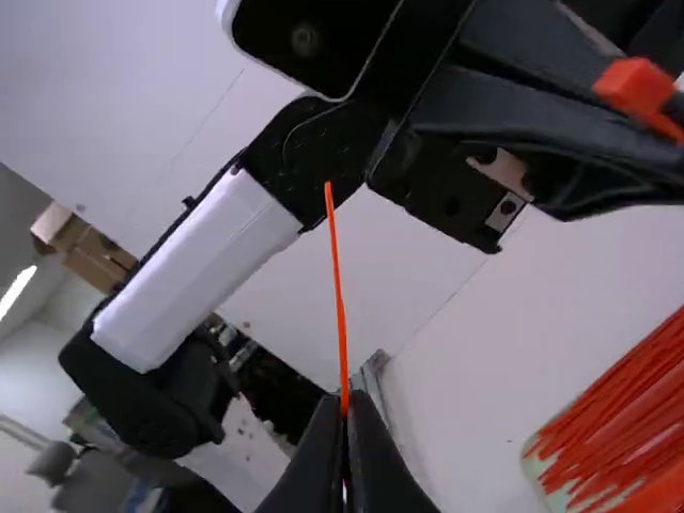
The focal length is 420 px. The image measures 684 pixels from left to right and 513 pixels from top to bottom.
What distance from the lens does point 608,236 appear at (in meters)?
0.645

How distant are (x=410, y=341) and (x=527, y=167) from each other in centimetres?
80.7

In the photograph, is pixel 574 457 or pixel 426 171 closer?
pixel 426 171

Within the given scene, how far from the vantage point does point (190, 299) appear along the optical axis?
0.918 ft

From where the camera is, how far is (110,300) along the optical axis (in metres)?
0.296

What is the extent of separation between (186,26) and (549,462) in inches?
33.77

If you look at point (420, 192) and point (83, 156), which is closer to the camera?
point (420, 192)

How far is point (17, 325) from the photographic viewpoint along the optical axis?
5139 millimetres

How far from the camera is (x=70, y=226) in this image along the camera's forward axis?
109.51 inches

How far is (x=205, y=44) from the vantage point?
730 millimetres

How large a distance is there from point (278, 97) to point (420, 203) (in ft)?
2.251

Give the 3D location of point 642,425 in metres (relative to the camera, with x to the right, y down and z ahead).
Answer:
(0.313, 0.172, 0.433)

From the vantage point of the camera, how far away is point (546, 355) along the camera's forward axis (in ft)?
1.951

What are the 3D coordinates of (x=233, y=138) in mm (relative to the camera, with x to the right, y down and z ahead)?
(-204, -228, 776)

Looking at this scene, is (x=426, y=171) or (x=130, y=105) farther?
(x=130, y=105)

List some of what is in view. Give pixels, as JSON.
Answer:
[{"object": "thin strap", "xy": [338, 300]}]

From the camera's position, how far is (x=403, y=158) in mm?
138

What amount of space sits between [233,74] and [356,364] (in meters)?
0.633
